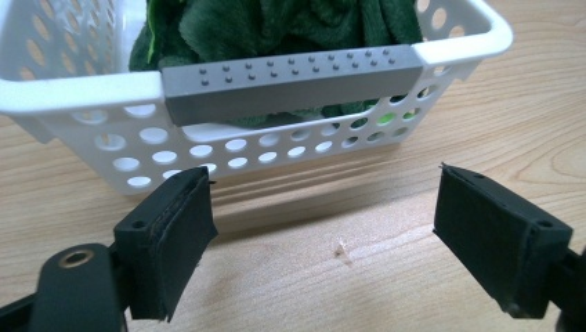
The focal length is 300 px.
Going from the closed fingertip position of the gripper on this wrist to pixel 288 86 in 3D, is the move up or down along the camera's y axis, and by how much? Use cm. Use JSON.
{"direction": "up", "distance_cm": 3.1}

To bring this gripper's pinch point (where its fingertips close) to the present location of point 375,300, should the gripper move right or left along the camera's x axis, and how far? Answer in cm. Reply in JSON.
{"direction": "right", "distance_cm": 2.5}

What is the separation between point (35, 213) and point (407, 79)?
0.166 meters

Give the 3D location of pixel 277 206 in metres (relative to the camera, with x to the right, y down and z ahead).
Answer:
(-0.008, 0.020, 0.147)

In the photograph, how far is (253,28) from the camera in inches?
5.30

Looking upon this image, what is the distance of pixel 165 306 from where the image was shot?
0.222ft

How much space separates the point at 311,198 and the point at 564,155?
6.41 inches

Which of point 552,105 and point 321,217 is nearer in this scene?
point 321,217

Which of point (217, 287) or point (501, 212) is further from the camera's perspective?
point (217, 287)

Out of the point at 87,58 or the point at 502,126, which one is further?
the point at 502,126

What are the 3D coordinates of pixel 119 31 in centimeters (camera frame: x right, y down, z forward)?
(-11.5, -9.0, 19.7)

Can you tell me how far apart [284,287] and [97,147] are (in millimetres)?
89

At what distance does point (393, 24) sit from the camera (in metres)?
0.144

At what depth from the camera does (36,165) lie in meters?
0.146

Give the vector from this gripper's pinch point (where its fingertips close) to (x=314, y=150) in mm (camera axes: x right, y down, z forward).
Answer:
(1, -15, 35)

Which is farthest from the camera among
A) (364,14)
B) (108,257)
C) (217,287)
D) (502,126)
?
(502,126)

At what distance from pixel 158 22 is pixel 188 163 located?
3.49 inches

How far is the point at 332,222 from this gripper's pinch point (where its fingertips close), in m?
0.039

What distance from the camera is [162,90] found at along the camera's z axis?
0.080 m

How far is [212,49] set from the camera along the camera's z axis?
13.4 cm

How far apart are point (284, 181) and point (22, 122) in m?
0.103

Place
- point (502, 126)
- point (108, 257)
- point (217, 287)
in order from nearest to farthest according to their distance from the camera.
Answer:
point (108, 257)
point (217, 287)
point (502, 126)

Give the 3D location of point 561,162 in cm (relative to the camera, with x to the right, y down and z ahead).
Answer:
(16.2, -0.2, 18.0)

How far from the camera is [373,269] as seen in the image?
135 millimetres

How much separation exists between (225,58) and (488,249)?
0.406 ft

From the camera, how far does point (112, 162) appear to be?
4.40 inches

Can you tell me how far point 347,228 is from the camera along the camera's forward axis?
144 millimetres
